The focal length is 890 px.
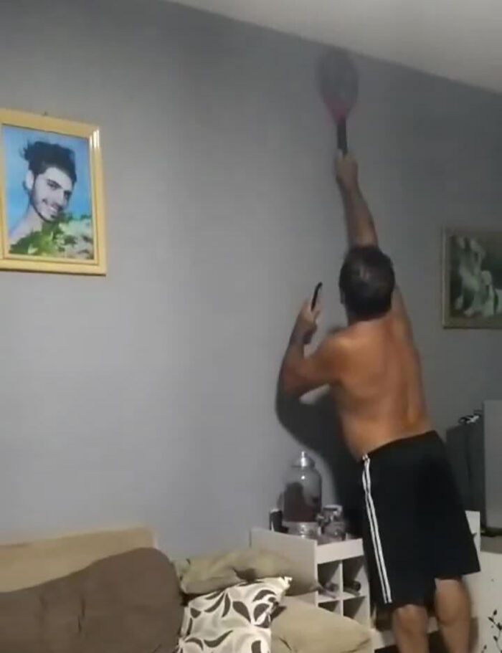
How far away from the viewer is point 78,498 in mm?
2561

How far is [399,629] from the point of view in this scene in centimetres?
279

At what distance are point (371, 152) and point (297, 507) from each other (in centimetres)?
137

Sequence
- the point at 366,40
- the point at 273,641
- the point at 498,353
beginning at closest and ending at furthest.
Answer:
1. the point at 273,641
2. the point at 366,40
3. the point at 498,353

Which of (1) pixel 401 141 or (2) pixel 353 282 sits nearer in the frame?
(2) pixel 353 282

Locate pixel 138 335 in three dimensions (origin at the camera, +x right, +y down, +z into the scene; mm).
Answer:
(-342, 26, 2703)

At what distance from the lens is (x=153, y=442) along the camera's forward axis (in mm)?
2725

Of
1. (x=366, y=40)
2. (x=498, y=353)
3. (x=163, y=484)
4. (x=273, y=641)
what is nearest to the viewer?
(x=273, y=641)

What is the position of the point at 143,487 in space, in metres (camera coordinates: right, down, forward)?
(-0.33, 0.49, 2.70)

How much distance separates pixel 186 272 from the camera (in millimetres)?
2824

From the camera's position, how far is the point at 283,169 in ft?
10.2

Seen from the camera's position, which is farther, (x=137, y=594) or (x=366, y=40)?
(x=366, y=40)

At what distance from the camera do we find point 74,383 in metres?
2.56

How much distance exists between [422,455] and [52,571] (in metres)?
1.21

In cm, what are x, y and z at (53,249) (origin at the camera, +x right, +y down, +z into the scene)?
(-56, -22, 253)

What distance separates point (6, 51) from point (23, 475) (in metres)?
1.18

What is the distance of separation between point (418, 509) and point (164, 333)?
98cm

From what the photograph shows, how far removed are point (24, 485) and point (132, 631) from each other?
0.52m

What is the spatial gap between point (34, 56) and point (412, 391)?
1.56 meters

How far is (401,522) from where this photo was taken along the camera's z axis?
2.79m

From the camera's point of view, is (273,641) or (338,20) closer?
(273,641)

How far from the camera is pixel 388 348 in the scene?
113 inches

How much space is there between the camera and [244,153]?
2.99 m
